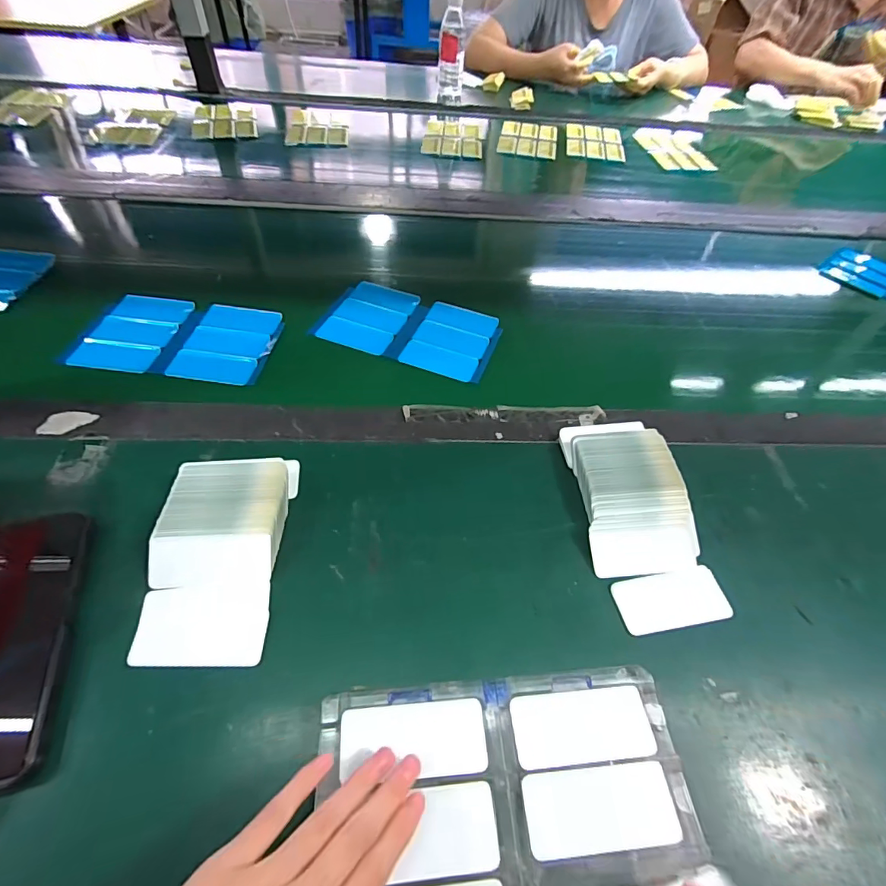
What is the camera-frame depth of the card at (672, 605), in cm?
33.6
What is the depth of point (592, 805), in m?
0.25
